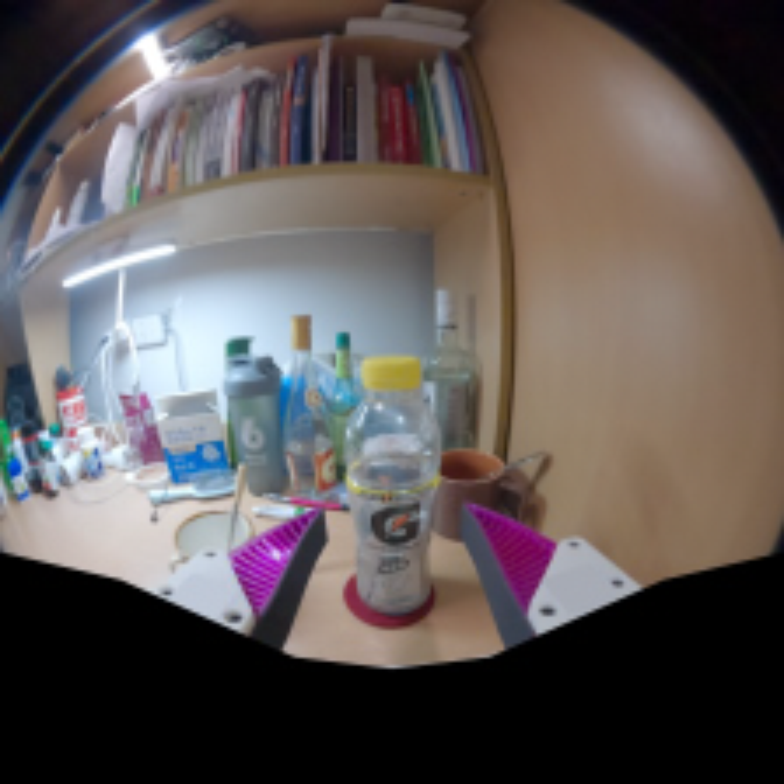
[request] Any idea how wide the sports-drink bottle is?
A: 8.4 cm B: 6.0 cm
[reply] B: 6.0 cm
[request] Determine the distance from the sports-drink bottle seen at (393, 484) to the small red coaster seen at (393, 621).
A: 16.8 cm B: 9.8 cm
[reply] A: 16.8 cm
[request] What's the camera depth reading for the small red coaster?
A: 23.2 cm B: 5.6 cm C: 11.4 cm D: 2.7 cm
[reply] A: 23.2 cm
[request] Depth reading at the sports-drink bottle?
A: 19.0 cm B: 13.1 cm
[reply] A: 19.0 cm
